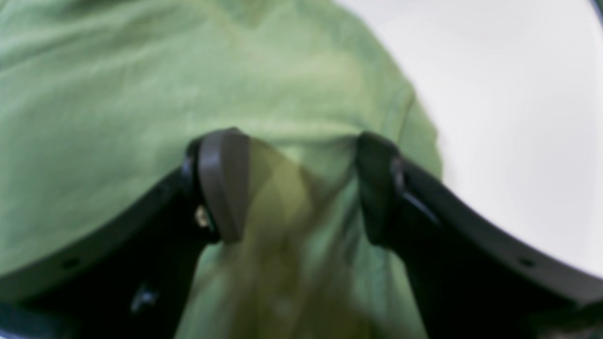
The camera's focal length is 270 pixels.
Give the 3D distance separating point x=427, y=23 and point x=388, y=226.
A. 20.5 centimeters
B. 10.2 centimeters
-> B
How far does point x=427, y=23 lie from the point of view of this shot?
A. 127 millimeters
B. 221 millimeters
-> A
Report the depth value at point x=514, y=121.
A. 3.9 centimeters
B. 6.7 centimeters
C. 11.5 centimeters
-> C
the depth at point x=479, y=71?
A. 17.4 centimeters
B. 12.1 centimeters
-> B
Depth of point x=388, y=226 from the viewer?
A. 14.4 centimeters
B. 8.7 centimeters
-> B
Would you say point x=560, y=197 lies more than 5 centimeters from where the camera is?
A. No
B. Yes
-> B
